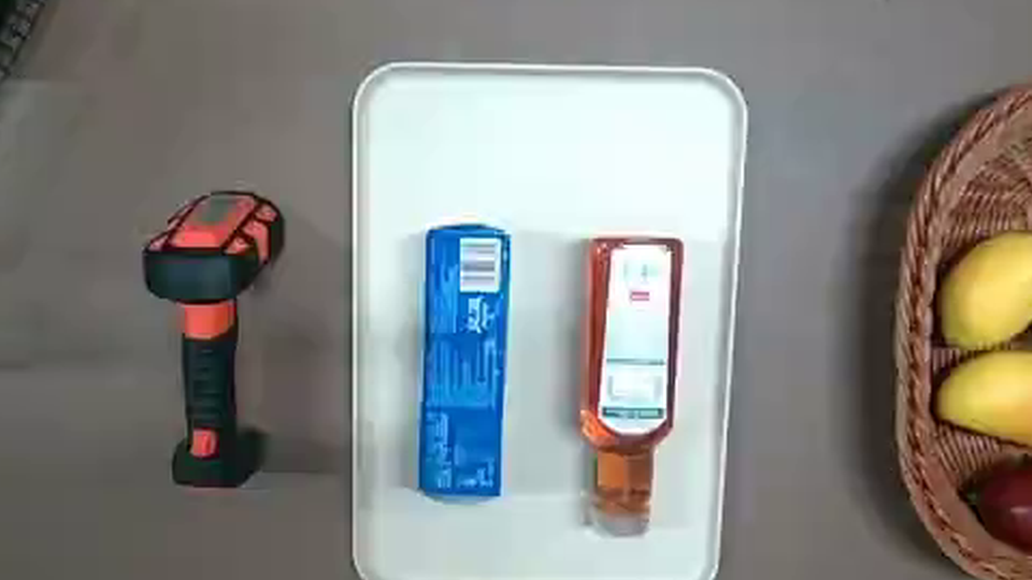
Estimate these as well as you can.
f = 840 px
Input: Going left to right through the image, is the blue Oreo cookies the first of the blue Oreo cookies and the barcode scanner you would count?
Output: no
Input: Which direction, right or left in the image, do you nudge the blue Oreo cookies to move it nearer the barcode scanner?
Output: left
